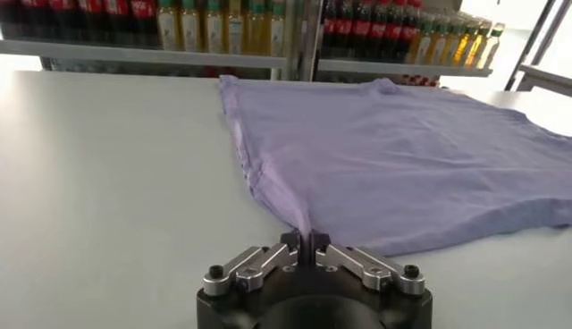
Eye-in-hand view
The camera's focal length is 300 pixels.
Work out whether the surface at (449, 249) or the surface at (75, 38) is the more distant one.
The surface at (75, 38) is the more distant one.
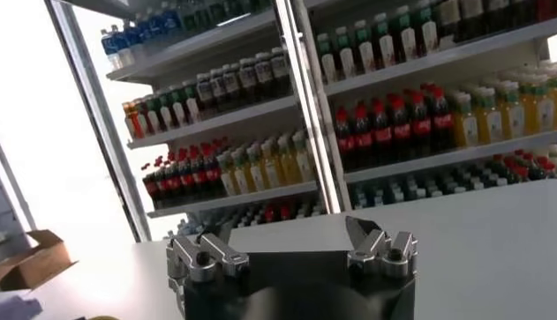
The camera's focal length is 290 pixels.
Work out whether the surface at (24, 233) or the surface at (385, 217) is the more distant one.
The surface at (24, 233) is the more distant one.
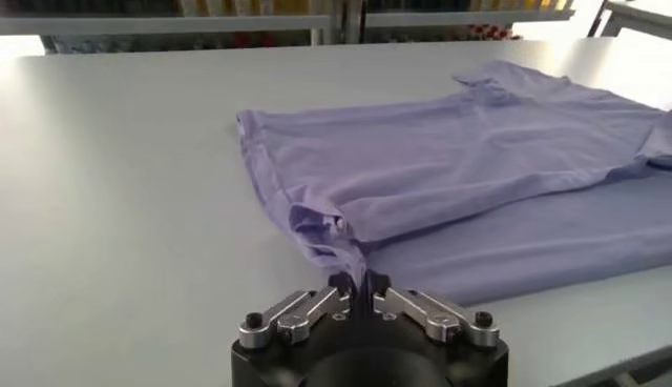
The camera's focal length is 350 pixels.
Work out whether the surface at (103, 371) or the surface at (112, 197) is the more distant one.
The surface at (112, 197) is the more distant one.
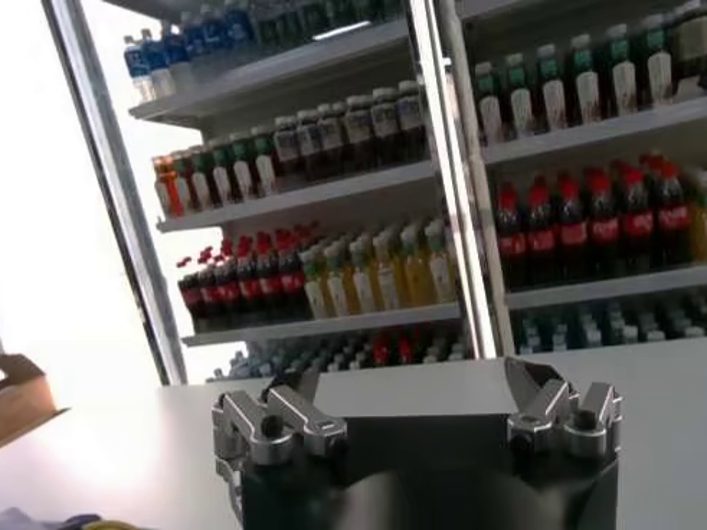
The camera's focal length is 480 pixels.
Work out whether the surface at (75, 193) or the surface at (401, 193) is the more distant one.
The surface at (75, 193) is the more distant one.
